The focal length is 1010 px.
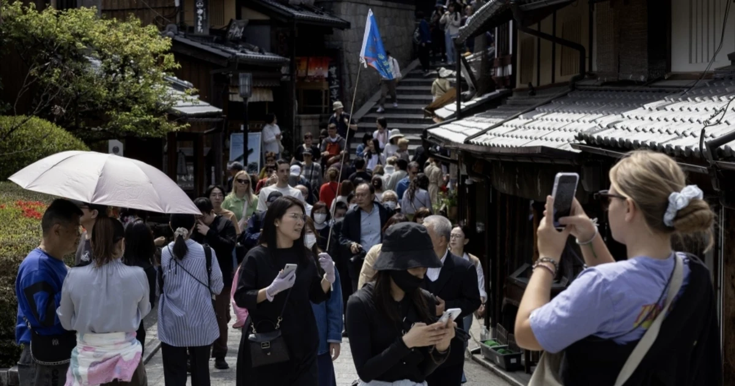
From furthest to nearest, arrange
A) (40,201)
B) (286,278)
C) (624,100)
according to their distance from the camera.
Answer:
(40,201)
(624,100)
(286,278)

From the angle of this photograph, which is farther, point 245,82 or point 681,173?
point 245,82

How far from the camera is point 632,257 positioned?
12.0ft

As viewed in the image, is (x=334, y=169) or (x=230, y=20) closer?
(x=334, y=169)

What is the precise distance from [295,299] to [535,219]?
17.3 feet

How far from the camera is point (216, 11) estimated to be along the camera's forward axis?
30578 millimetres

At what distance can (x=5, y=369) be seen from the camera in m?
9.92

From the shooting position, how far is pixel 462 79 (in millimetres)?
24312

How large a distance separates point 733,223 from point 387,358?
10.6 feet

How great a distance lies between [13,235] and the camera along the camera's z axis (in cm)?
1035

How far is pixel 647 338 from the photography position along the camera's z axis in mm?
3600

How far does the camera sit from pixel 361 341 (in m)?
5.27

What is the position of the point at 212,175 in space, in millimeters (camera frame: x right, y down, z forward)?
(-4195, -473, 27266)

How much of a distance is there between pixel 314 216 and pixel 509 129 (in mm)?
3565

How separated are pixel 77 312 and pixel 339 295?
2316mm

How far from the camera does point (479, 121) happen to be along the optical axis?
14977mm

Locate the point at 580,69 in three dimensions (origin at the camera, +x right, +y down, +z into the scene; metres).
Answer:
(2.74, -1.59, 12.94)

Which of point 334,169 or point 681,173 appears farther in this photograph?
point 334,169

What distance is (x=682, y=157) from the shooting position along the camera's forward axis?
24.4 ft

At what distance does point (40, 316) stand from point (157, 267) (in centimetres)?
300

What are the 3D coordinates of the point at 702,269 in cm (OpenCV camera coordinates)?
(125, 29, 375)

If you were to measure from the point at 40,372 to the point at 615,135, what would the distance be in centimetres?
485

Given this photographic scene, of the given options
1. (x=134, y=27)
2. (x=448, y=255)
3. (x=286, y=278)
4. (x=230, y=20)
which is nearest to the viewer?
(x=286, y=278)
